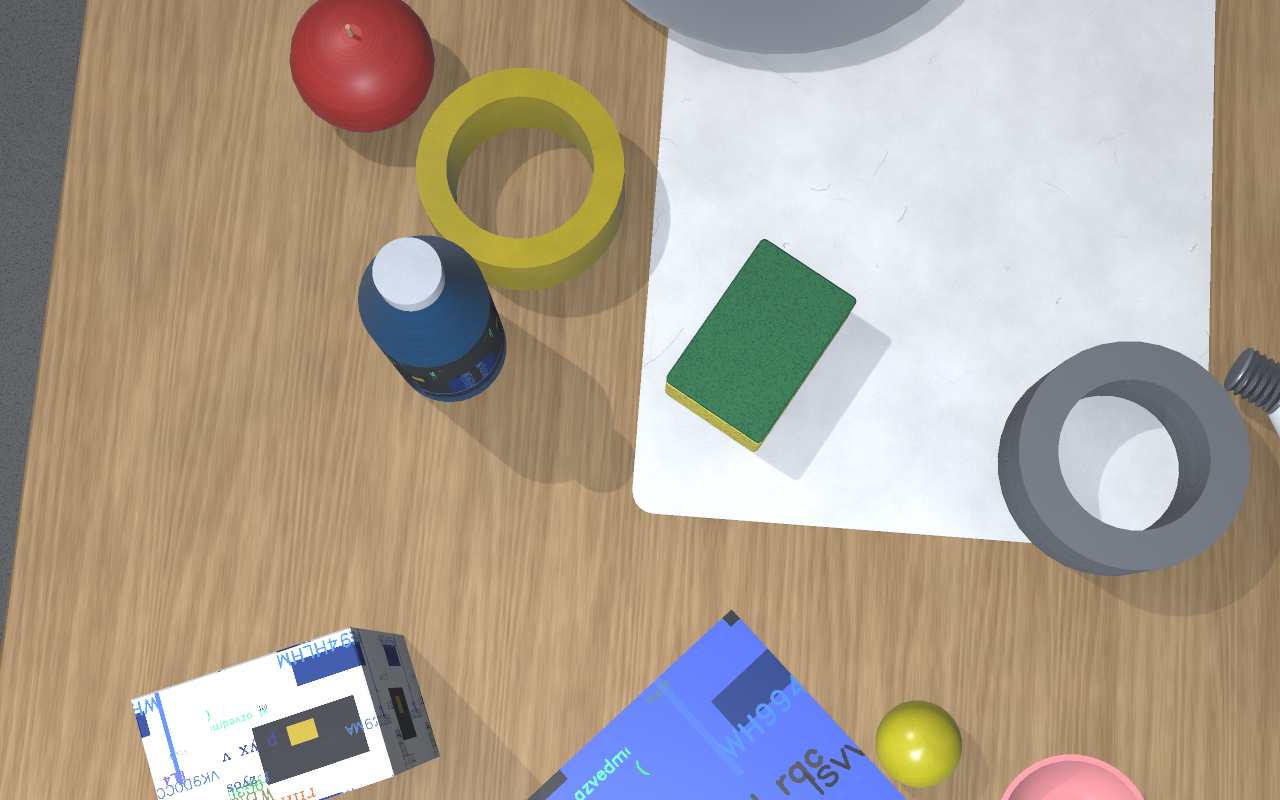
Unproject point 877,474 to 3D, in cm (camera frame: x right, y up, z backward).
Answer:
(12.5, -3.9, -84.4)

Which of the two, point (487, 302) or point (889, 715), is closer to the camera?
point (487, 302)

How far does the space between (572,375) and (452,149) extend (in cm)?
13.4

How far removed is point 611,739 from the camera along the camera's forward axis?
0.812m

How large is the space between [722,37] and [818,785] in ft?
1.305

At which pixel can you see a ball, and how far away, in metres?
(918,744), 0.780 metres

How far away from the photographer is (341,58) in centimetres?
81.1

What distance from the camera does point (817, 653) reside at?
0.829 m

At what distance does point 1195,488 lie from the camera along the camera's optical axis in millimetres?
810

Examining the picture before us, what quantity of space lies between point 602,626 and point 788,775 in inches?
4.76

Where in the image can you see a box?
(290, 723)

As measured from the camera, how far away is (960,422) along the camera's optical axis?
2.786 ft

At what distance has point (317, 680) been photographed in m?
0.671

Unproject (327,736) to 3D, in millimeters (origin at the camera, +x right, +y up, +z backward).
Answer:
(-130, -140, -667)

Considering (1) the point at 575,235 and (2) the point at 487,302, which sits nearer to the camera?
(2) the point at 487,302

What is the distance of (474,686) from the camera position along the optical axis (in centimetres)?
82.6

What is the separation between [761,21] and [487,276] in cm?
20.5

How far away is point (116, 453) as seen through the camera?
0.846m
